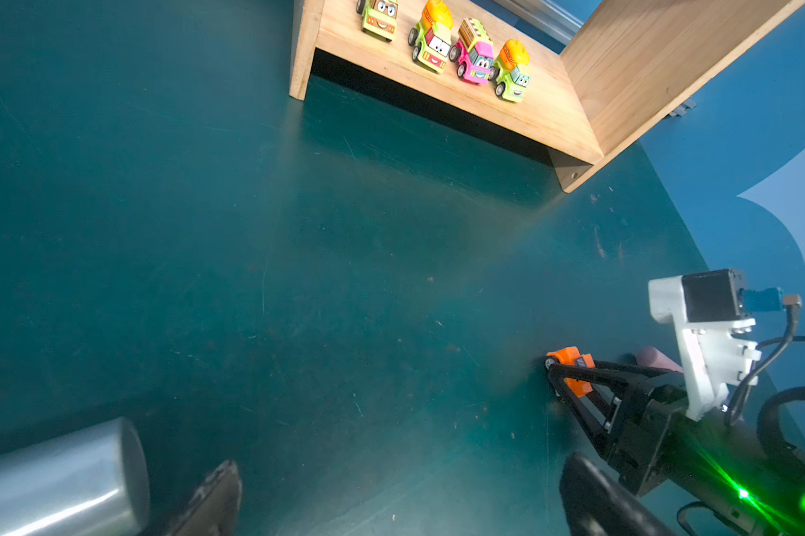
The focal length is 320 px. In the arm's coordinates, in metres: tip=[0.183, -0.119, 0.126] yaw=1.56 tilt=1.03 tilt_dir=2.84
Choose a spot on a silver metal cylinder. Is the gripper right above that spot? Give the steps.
Silver metal cylinder: pixel (65, 490)
Where the gripper would land: (310, 472)
Offset right in the picture ≈ -0.098 m
Offset up in the picture ≈ -0.005 m
Picture right, in the arm's axes = (cos(yaw), sin(yaw)) = (cos(1.56), sin(1.56)) = (0.011, 1.000)
Picture up, in the arm's axes = (-sin(yaw), cos(yaw)) = (-1.000, 0.011)
Move = offset right * picture right + offset up * picture up = -0.098 * (0.011, 1.000) + (-0.005) * (-1.000, 0.011) = (0.004, -0.098) m
Goal = tip + move = (0.183, -0.119) + (0.004, -0.098) = (0.187, -0.217) m
Distance to move = sqrt(0.004^2 + (-0.098)^2) = 0.098 m
Lined up (within 0.02 m)? 0.098 >= 0.02, so no
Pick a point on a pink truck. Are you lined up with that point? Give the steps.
Pink truck: pixel (471, 54)
Where the gripper would land: (310, 472)
Offset right in the picture ≈ 0.092 m
Offset up in the picture ≈ 0.330 m
Picture right, in the arm's axes = (cos(yaw), sin(yaw)) = (cos(1.56), sin(1.56)) = (0.011, 1.000)
Picture up, in the arm's axes = (-sin(yaw), cos(yaw)) = (-1.000, 0.011)
Move = offset right * picture right + offset up * picture up = 0.092 * (0.011, 1.000) + 0.330 * (-1.000, 0.011) = (-0.329, 0.096) m
Goal = tip + move = (0.183, -0.119) + (-0.329, 0.096) = (-0.146, -0.023) m
Distance to move = sqrt((-0.329)^2 + 0.096^2) = 0.343 m
Lined up (within 0.02 m)? 0.343 >= 0.02, so no
